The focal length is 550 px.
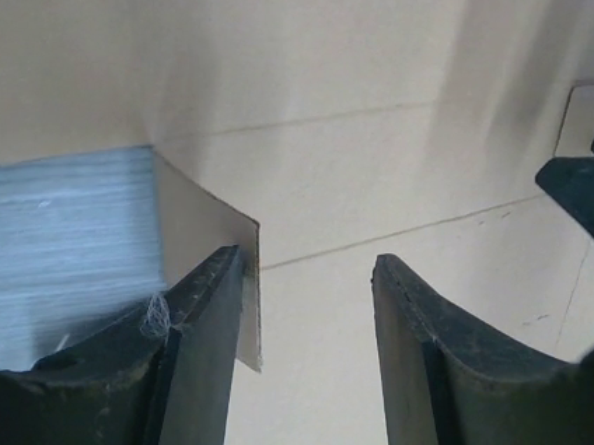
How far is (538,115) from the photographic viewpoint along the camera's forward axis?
0.254 m

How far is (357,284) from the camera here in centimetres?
25.4

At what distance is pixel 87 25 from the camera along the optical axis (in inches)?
5.97

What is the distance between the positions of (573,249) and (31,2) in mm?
309

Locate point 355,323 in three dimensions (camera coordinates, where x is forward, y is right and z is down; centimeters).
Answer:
(26.7, 2.8, 4.9)

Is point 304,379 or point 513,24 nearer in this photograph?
point 513,24

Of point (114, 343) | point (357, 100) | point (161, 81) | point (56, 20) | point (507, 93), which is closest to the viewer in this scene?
point (114, 343)

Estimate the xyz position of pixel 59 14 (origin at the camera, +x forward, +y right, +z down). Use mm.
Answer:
(147, -65, -57)

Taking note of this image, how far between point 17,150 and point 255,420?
171 mm

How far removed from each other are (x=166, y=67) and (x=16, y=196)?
0.197 feet

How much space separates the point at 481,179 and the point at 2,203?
0.652ft

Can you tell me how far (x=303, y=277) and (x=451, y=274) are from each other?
0.296 ft

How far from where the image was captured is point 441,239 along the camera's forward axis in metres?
0.266

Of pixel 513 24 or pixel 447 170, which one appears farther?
pixel 447 170

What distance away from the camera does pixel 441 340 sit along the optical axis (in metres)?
0.084

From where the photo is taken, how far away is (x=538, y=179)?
0.221 m

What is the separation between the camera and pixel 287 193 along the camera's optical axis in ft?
0.692

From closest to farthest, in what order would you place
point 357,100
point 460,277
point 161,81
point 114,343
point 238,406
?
point 114,343
point 161,81
point 357,100
point 238,406
point 460,277

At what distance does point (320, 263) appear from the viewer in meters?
0.237

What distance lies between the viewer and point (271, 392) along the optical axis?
26.3 centimetres

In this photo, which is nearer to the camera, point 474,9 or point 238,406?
point 474,9

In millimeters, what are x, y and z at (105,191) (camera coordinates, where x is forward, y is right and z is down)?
(179, -62, -10)

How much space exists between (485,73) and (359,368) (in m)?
0.158
